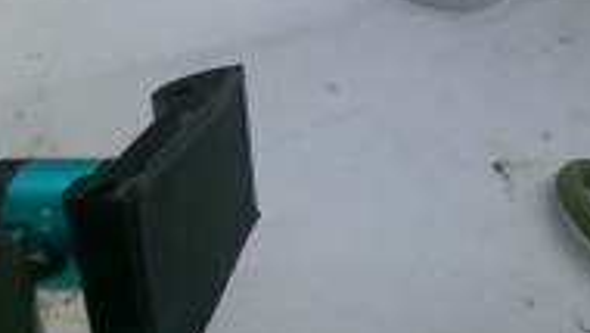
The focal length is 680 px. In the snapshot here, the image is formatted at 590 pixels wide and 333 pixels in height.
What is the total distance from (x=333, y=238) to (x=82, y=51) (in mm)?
100

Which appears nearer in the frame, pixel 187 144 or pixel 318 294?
pixel 187 144

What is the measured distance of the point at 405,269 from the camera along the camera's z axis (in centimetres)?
17.1

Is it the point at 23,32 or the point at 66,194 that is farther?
the point at 23,32

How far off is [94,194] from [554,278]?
132 mm

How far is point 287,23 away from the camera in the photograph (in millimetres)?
233

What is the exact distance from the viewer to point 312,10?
239mm

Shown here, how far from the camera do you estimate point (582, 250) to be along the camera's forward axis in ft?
0.579

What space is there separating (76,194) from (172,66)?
143 mm

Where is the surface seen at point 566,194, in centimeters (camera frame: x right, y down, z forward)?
(7.6, 0.8, 18.2)

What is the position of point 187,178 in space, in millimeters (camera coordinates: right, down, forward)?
(-12, 1, 86)

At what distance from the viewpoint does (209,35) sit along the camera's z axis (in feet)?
0.742

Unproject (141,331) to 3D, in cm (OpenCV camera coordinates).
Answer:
(-1.6, 1.8, 7.9)

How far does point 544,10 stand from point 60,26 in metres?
0.173

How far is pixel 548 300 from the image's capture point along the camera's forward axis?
16.6 cm

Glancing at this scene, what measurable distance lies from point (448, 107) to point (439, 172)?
0.094 ft

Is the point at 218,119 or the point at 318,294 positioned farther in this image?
the point at 318,294

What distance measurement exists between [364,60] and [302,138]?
0.041m

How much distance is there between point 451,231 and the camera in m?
0.179

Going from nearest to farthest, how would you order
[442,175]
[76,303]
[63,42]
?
[76,303] < [442,175] < [63,42]

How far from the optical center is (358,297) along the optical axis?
0.544 feet

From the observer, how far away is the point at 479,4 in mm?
246

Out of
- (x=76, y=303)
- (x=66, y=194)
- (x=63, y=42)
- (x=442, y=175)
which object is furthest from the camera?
(x=63, y=42)
